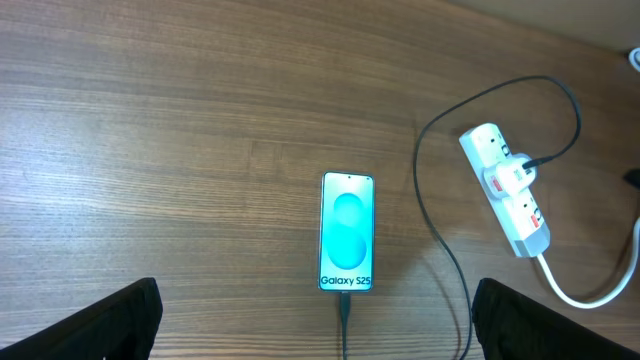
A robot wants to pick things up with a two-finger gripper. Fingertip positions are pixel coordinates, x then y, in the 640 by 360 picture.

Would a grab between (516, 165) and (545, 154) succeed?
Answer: Yes

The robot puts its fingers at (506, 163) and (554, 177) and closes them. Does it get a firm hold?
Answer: No

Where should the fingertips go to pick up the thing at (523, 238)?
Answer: [[524, 147], [541, 187]]

